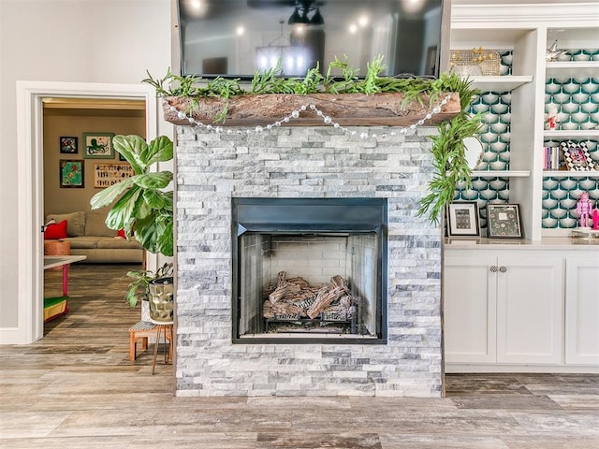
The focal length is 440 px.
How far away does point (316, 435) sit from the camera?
2.08 meters

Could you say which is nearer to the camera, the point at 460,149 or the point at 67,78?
the point at 460,149

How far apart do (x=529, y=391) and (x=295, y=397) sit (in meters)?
1.39

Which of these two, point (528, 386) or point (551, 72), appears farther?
point (551, 72)

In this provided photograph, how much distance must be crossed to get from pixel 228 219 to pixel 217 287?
1.30ft

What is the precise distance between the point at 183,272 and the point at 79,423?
900 millimetres

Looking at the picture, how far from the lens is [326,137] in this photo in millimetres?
2457

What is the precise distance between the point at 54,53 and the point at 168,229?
1836 mm

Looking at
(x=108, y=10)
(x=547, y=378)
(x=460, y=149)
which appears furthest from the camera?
(x=108, y=10)

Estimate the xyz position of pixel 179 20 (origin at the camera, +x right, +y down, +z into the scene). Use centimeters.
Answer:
(-65, -111, 239)

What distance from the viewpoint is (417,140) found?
246 cm

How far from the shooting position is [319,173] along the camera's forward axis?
2.47m

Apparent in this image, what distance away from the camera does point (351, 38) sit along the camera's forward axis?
7.88 feet

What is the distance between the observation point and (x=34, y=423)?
7.21 feet

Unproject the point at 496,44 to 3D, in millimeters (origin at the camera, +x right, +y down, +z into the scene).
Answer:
(1496, -1368, 3328)

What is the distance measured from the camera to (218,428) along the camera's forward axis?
215 cm

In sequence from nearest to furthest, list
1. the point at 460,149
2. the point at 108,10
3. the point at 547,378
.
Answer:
1. the point at 460,149
2. the point at 547,378
3. the point at 108,10

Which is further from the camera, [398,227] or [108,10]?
[108,10]

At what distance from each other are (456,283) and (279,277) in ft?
3.71

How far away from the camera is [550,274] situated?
9.13ft

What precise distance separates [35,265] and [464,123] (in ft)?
10.7

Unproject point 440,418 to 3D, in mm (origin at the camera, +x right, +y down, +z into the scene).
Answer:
(727, 1003, 2264)

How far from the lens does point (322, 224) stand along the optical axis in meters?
2.47
